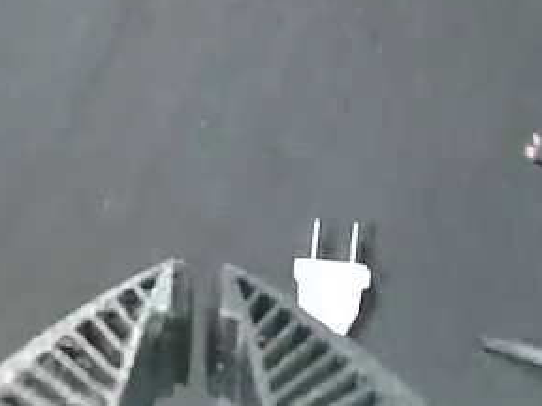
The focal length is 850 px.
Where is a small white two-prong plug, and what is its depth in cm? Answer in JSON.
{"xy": [332, 281], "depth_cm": 27.1}
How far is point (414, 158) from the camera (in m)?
0.281
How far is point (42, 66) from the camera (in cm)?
32.2
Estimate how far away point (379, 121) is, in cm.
28.7
